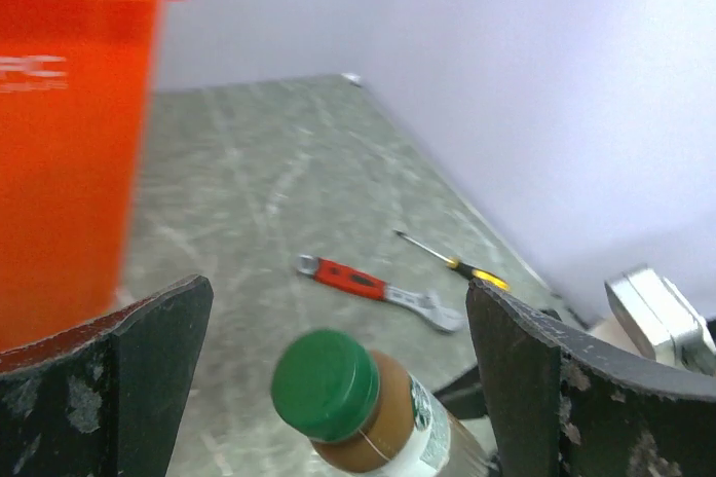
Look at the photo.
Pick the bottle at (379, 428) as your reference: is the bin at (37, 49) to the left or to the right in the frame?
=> left
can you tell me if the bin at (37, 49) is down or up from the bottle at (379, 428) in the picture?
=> up
